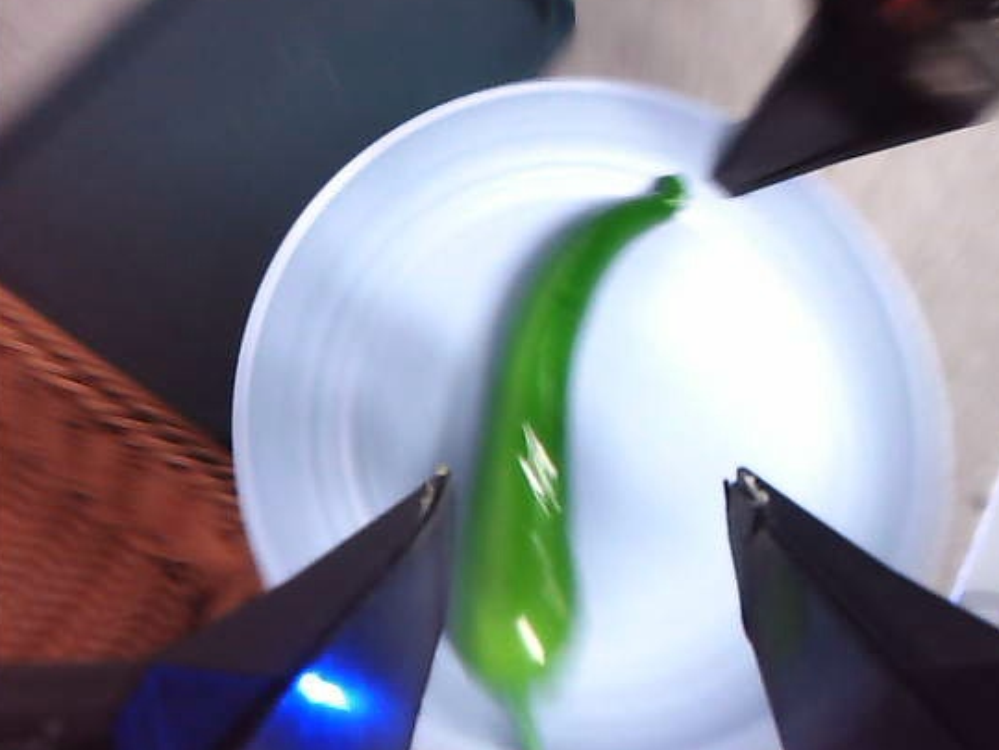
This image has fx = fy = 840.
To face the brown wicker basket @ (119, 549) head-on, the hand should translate 16.3 cm left and 10.1 cm down.
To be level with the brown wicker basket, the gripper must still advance 13.0 cm.
